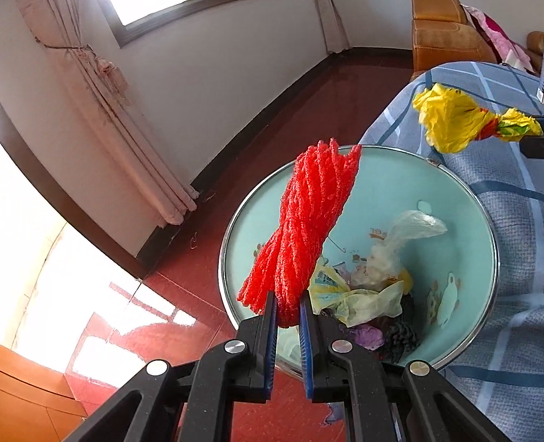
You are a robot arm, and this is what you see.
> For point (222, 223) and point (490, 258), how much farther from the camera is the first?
Close to 100.1 cm.
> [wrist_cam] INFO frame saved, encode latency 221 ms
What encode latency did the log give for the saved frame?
The log gave an encode latency of 221 ms.
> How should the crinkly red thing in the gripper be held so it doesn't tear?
Gently, with a light grip
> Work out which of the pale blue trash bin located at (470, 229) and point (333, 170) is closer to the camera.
It looks like point (333, 170) is nearer.
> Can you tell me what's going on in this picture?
A black gripper holds a crumpled red wrapper over a round, pale bin with some trash in it, on a reddish floor beside a blue striped cloth, while a crinkled yellow item is held at the right.
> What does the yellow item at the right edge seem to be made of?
Thin, crinkly plastic film
